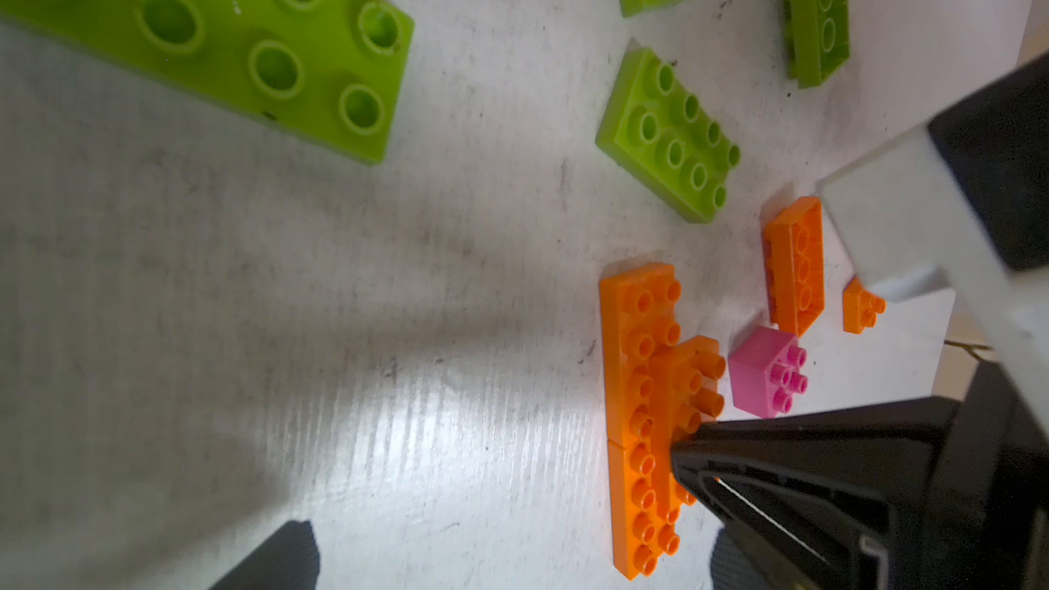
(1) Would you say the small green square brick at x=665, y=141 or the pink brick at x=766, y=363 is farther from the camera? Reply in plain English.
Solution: The pink brick is the farther one.
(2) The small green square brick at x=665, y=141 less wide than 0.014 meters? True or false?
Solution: false
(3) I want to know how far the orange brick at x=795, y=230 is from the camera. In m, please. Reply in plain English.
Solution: 0.207 meters.
